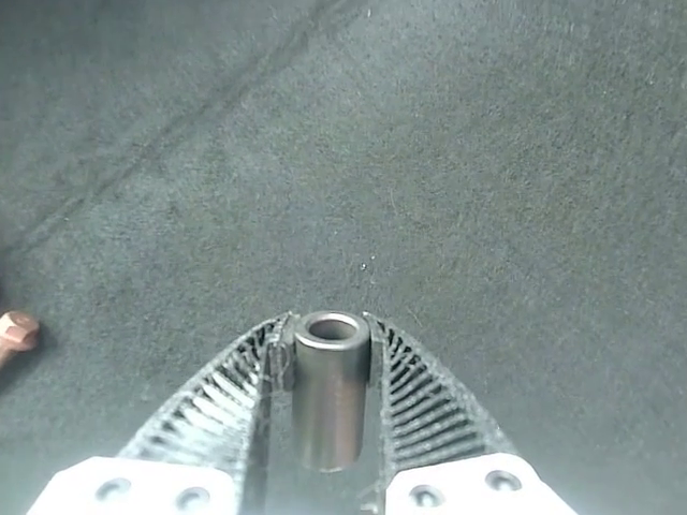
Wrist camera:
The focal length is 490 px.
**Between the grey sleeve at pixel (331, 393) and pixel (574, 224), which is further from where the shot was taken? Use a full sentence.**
For pixel (574, 224) versus the grey sleeve at pixel (331, 393), the deeper object is pixel (574, 224).

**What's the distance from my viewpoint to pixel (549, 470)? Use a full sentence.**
Pixel (549, 470) has a depth from the camera of 202 millimetres.

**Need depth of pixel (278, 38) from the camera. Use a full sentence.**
Seen from the camera, pixel (278, 38) lies at a depth of 245 millimetres.

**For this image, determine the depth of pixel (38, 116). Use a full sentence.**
Pixel (38, 116) lies at roughly 253 millimetres from the camera.

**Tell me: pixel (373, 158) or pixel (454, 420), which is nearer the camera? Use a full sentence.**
Of the two, pixel (373, 158) and pixel (454, 420), the one nearest the camera is pixel (454, 420).

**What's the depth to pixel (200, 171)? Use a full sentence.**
The distance from the camera to pixel (200, 171) comes out to 239 millimetres.

